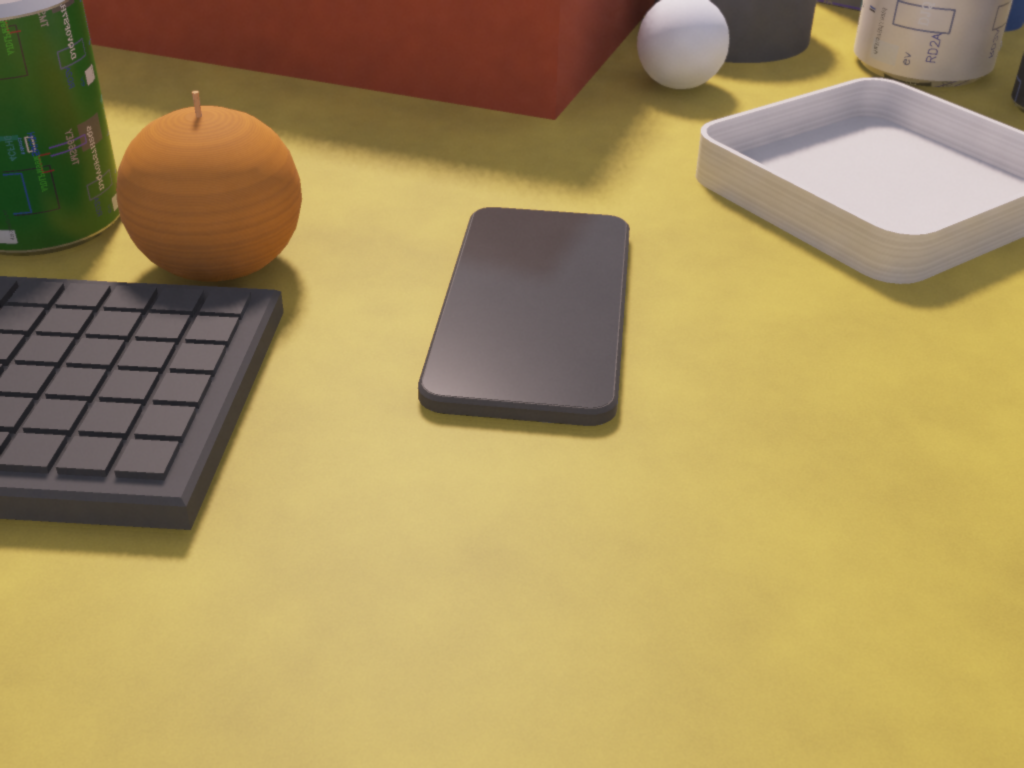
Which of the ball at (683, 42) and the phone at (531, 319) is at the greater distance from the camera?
The ball
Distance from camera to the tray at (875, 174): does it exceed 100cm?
No
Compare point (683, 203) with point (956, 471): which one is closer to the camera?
Point (956, 471)
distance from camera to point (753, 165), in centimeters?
54.0cm
